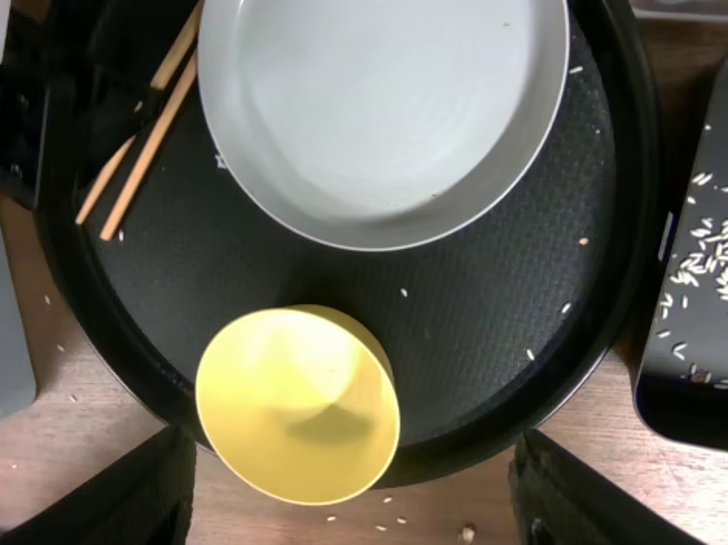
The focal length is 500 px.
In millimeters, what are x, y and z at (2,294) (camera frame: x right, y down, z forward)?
(-265, 16, 356)

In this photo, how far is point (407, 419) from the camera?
1.037ft

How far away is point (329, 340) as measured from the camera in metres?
0.308

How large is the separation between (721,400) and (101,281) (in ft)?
1.256

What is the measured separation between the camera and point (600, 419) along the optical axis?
291mm

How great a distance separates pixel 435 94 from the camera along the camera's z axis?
26.0 centimetres

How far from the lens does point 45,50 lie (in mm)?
207

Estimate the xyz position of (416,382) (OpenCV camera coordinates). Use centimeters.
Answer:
(3.2, 6.7, 30.8)

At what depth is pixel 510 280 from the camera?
279 mm

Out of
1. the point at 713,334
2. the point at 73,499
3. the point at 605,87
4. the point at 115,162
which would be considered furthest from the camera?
the point at 115,162

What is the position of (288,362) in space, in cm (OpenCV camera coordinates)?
(-4.8, 5.7, 31.7)

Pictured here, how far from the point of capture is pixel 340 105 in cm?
27.2

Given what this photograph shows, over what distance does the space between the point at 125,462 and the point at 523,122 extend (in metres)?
0.232

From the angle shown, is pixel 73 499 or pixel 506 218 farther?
pixel 506 218

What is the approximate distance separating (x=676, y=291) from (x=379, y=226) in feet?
0.516

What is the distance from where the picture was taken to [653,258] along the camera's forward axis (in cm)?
24.5

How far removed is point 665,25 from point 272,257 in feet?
0.769

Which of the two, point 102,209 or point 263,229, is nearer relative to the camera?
point 263,229

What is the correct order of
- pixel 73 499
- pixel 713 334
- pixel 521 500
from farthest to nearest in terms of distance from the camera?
pixel 713 334 > pixel 521 500 > pixel 73 499

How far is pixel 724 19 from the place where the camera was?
225mm

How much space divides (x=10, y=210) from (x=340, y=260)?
0.811 ft

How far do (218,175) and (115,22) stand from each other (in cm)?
10.8

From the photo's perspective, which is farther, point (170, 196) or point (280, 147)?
point (170, 196)
